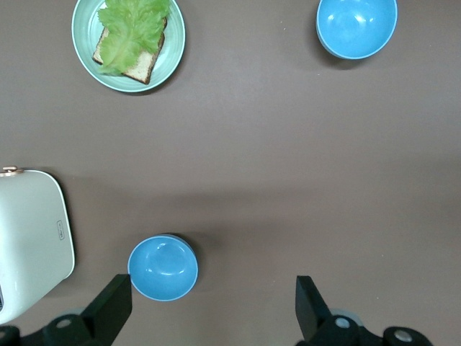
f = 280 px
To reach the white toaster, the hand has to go left.
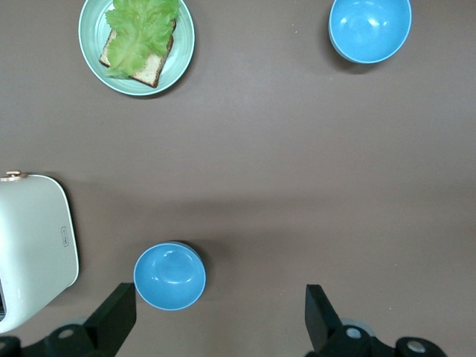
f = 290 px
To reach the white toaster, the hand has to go left.
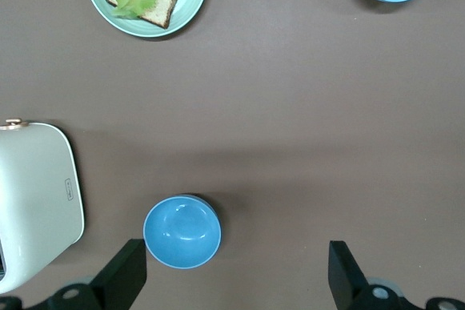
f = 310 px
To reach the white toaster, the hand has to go left.
